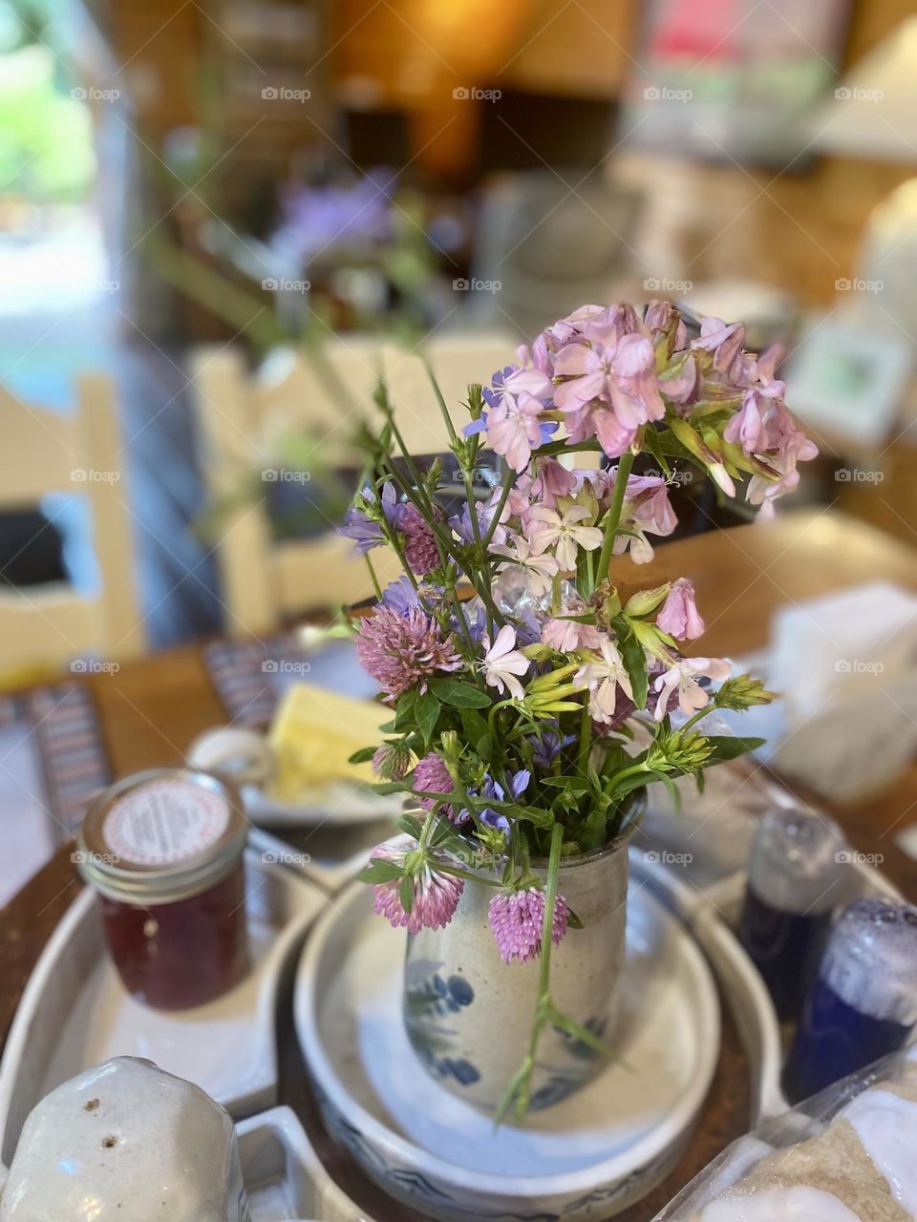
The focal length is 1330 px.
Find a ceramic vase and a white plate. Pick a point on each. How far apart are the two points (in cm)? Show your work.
Ceramic vase: at (504, 996), depth ≈ 48.1 cm
White plate: at (322, 807), depth ≈ 66.4 cm
Gap across the image ≈ 9.4 cm
Depth gap = 66.4 - 48.1 = 18.3 cm
Total distance = √(gap across the image² + depth gap²) = √(9.4² + 18.3²) = 20.6 cm
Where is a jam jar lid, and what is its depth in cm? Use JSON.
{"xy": [161, 836], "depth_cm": 53.4}
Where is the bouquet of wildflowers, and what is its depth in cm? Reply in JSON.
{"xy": [551, 614], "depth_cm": 43.2}
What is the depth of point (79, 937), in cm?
57.1
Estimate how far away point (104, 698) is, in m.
0.78
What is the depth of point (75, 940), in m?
0.57
